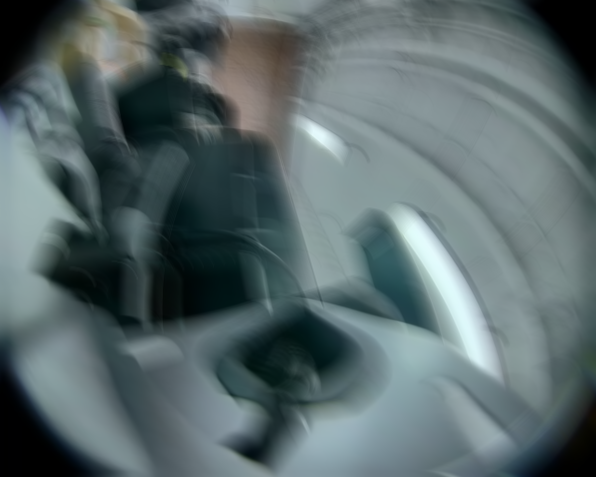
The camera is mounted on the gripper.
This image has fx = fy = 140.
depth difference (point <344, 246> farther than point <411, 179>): 1.05 m
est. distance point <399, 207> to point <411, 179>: 0.27 m
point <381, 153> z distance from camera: 1.18 m
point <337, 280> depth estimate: 2.24 m
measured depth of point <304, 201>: 3.09 m
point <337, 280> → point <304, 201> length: 1.82 m
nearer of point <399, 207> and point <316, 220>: point <399, 207>
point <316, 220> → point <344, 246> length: 0.90 m
